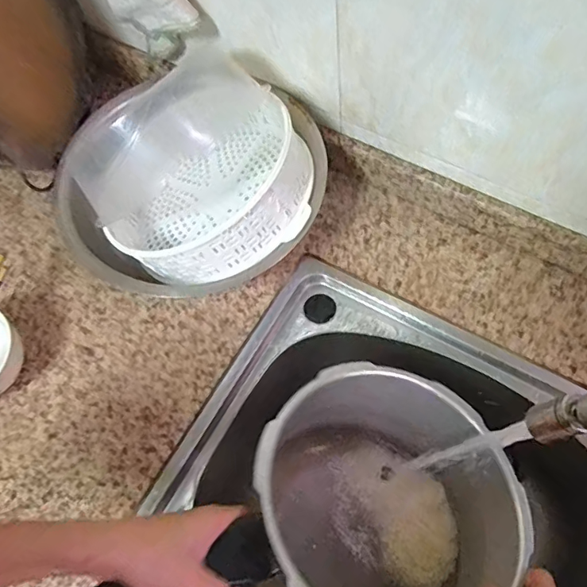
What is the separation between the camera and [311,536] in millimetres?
512

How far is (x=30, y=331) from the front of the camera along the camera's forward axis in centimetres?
59.4

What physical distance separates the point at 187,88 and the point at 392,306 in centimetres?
34.4

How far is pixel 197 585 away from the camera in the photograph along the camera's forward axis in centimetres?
34.2

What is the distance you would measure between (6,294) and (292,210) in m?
0.36

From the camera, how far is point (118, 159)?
22.11 inches

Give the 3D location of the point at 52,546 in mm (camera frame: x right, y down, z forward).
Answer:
(-150, 160, 316)

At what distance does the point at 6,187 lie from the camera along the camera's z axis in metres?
0.67

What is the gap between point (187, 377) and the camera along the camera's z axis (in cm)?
55.3

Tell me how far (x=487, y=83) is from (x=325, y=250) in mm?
255

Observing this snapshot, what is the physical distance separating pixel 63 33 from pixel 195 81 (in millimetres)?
201

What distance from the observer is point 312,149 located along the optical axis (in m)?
0.56

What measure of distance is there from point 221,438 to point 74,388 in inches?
6.75

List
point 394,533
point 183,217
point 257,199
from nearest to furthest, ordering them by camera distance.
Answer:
point 257,199 < point 394,533 < point 183,217

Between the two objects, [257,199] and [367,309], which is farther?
[367,309]

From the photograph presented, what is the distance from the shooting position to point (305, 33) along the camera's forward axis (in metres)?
0.53

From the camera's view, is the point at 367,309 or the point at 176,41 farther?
the point at 176,41

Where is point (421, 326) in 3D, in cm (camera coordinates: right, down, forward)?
(14.9, 3.9, 55.3)

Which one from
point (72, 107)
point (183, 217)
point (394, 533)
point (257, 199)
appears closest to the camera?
point (257, 199)

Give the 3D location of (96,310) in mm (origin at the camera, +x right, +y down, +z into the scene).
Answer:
(-228, 21, 599)

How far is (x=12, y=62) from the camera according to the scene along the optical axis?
2.004 ft

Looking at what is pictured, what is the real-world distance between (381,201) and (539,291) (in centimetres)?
22.2

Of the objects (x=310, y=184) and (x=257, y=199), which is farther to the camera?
(x=310, y=184)
